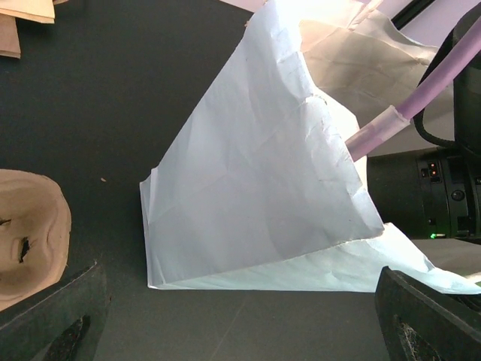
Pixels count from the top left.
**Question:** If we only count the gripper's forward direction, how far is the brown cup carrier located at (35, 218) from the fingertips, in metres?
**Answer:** 0.139

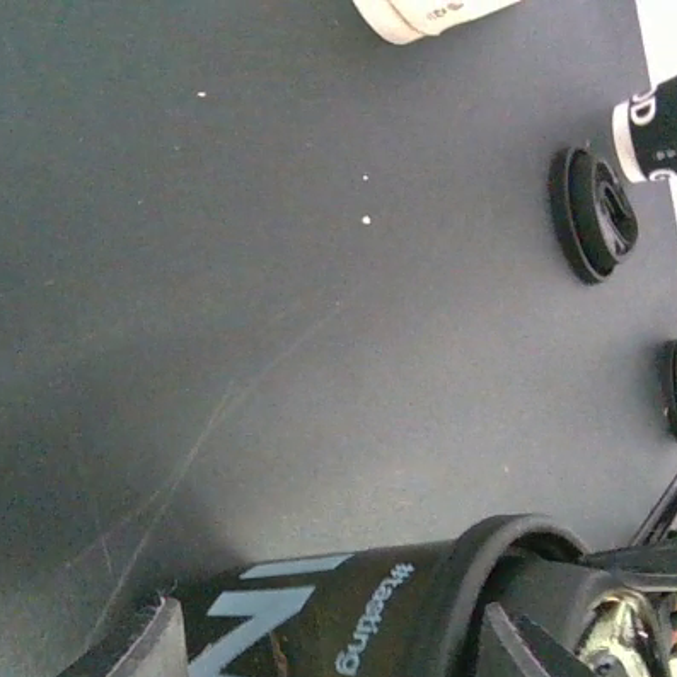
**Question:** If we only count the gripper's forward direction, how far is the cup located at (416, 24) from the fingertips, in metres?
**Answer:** 0.240

